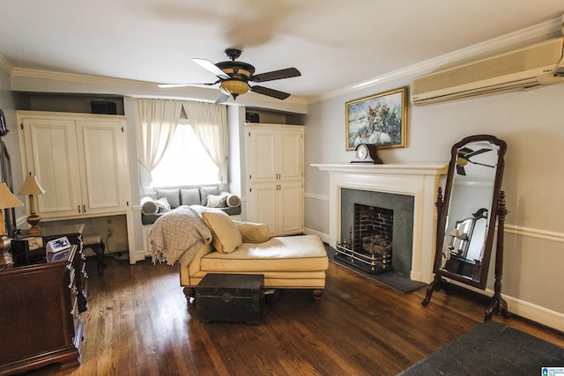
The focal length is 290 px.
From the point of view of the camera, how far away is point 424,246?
3.29 m

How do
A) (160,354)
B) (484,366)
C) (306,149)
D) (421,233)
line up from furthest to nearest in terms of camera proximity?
(306,149) → (421,233) → (160,354) → (484,366)

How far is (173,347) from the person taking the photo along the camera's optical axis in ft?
7.32

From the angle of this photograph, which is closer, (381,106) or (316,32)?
(316,32)

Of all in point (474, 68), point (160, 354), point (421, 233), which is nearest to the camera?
point (160, 354)

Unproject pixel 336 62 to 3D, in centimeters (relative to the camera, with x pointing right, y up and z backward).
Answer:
(58, 136, -311)

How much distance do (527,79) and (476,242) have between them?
56.7 inches

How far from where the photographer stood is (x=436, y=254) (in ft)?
9.61

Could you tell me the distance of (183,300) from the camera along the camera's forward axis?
117 inches

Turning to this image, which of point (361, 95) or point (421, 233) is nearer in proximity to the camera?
point (421, 233)

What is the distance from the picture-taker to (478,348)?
4.85 feet

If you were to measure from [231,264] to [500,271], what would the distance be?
2.43 m

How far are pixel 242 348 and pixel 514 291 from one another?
8.17 feet

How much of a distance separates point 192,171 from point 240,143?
981 mm

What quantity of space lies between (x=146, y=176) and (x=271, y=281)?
2.83m

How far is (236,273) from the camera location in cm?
282

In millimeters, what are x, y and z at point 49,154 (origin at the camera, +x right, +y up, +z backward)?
(-2860, 412, -3551)

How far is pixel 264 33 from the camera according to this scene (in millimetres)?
2391

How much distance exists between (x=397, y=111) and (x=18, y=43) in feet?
12.7

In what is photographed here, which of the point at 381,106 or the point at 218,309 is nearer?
the point at 218,309

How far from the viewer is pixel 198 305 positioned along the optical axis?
8.21 ft

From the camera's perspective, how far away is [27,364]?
6.22 ft

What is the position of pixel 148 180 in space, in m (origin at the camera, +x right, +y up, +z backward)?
(-2.09, 0.12, -4.52)
